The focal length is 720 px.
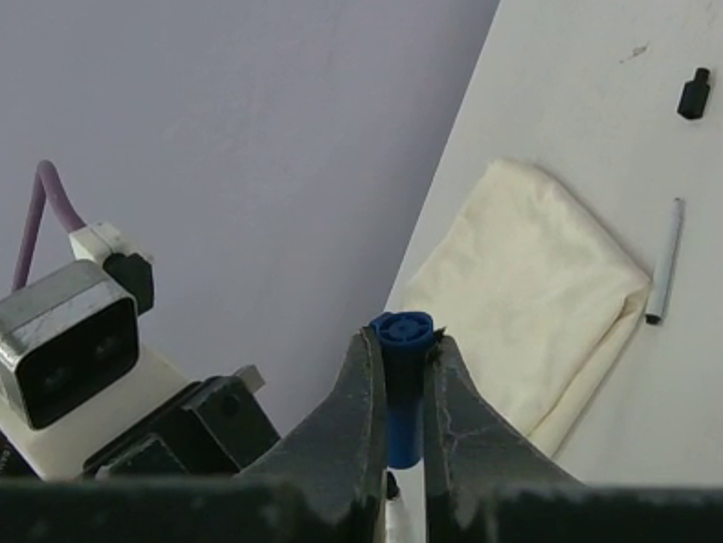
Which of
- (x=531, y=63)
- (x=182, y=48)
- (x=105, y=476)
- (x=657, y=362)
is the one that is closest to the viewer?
(x=105, y=476)

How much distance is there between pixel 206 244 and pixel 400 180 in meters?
0.230

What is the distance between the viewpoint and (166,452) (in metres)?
0.233

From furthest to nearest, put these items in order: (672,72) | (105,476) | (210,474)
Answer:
(672,72) → (210,474) → (105,476)

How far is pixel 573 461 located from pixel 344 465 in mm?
408

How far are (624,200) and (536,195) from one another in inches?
3.25

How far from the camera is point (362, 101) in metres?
0.798

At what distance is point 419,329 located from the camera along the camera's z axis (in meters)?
0.139

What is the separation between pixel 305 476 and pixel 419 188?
30.28 inches

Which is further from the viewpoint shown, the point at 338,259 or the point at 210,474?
the point at 338,259

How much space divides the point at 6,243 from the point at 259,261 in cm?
24.0

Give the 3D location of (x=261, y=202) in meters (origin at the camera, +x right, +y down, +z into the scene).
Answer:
(-0.105, -0.073, 0.774)

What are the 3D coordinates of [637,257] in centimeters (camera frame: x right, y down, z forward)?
(18.3, -0.9, 46.0)

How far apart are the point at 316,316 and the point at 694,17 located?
0.490 meters

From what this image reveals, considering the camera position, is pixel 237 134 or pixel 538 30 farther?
pixel 237 134

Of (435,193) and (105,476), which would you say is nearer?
(105,476)

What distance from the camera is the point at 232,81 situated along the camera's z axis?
74.6 cm

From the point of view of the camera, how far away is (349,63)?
78.7 centimetres

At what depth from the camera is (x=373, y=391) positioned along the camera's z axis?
10.9 centimetres

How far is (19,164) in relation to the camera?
691mm

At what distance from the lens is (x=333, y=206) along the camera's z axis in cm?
80.2

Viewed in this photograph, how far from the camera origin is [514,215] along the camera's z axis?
57.5 cm

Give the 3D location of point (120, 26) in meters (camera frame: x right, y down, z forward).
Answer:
(-0.231, -0.236, 0.703)
